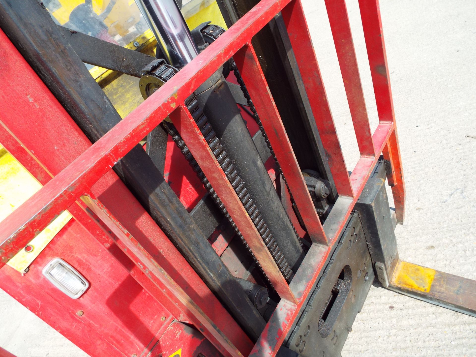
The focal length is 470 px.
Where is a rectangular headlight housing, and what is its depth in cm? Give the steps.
Position in the image: (65, 278)
Opposite edges: (46, 264), (83, 292)
Size in the image = √((83 − 46)² + (292 − 264)²) = 46 px
Real size ≈ 14.0 cm
Depth = focal length × real size ÷ size in the image = 470 × 14.0 ÷ 46 = 143.0 cm
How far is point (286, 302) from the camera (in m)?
1.551
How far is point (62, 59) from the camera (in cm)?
117.5
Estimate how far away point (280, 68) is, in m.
1.759
